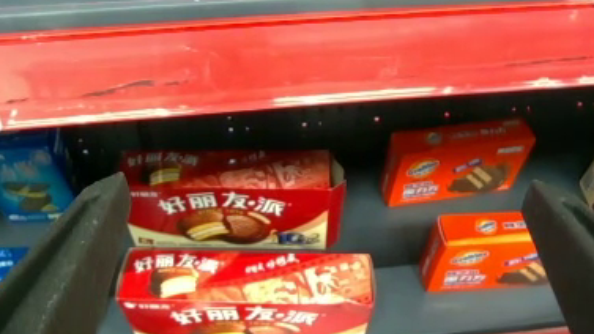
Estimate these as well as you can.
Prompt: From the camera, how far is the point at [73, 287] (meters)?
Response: 0.089 meters

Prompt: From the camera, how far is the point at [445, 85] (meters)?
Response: 0.271 meters

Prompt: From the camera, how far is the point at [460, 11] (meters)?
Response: 0.250 meters

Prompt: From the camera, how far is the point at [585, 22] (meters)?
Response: 0.259 meters

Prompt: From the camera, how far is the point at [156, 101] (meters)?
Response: 0.250 meters

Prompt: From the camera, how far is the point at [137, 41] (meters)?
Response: 0.235 meters

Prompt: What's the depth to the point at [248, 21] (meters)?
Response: 0.240 meters

